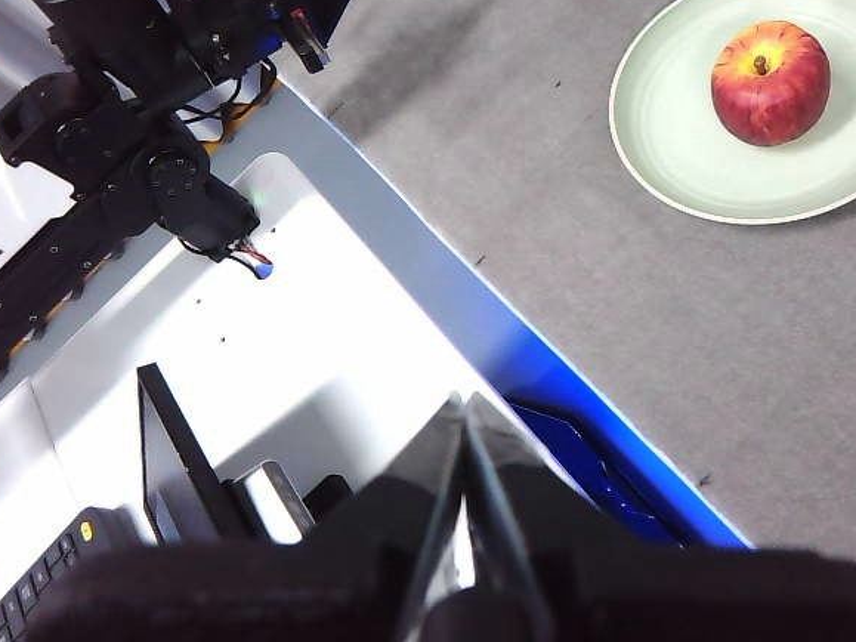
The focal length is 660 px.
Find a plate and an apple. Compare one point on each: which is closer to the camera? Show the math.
Plate: at (676, 110), depth ≈ 49.3 cm
Apple: at (772, 80), depth ≈ 40.1 cm
Compare the depths: 40.1 < 49.3
Answer: apple
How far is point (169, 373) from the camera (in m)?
0.578
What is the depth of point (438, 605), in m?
0.086
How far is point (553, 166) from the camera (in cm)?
51.5
